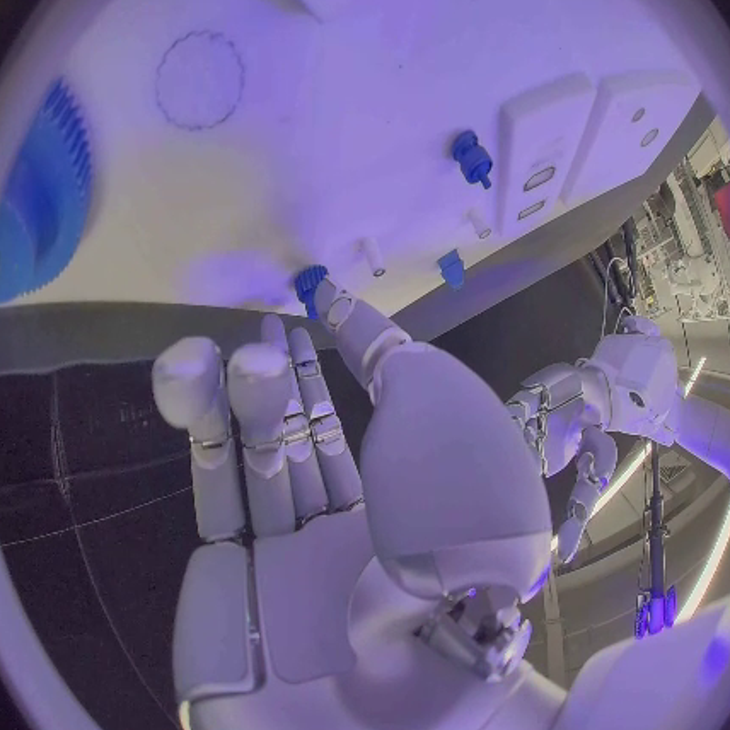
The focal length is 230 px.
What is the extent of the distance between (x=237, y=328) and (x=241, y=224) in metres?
0.091

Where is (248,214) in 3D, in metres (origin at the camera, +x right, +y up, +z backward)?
(-0.046, 0.048, -0.078)

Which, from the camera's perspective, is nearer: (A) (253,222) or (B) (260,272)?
(A) (253,222)

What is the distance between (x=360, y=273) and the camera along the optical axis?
0.163 m

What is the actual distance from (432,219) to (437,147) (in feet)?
0.171

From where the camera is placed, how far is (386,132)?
0.227ft

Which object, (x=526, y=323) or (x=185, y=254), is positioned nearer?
(x=185, y=254)

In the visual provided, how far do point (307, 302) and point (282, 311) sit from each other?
4.4cm

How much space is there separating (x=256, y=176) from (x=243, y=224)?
0.067ft

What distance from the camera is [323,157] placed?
71mm

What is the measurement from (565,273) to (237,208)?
749 millimetres

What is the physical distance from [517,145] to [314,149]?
0.096 metres

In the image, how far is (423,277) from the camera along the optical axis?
214 mm

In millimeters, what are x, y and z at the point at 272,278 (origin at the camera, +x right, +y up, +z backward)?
(-53, 40, -123)

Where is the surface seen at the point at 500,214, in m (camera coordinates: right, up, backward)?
(0.098, 0.090, -0.138)

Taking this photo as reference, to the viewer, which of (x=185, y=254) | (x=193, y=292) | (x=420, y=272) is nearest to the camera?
(x=185, y=254)

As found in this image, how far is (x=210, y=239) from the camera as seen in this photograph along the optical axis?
0.078 metres

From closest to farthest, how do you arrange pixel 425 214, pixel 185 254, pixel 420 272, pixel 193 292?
1. pixel 185 254
2. pixel 193 292
3. pixel 425 214
4. pixel 420 272

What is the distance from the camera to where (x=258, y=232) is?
89mm

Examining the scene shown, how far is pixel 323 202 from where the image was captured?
9.1 centimetres

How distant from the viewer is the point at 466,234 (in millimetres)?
164

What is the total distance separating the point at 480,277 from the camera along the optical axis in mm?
287

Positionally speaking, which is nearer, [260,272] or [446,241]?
[260,272]
